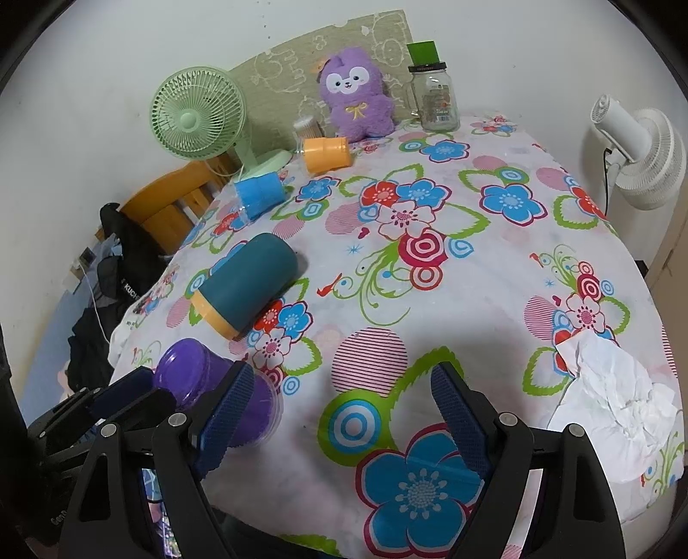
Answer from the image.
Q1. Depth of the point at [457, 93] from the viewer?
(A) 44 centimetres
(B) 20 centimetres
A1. A

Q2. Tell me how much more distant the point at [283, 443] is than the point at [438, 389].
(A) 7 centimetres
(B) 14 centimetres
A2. A

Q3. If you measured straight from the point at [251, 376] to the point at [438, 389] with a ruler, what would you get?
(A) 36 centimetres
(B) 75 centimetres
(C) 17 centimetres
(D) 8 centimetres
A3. D

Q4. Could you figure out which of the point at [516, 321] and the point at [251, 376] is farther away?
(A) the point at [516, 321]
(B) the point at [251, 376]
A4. A

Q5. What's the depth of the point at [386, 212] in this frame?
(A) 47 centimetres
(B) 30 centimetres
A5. B

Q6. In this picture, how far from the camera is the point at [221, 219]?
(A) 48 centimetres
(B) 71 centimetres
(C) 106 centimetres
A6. A

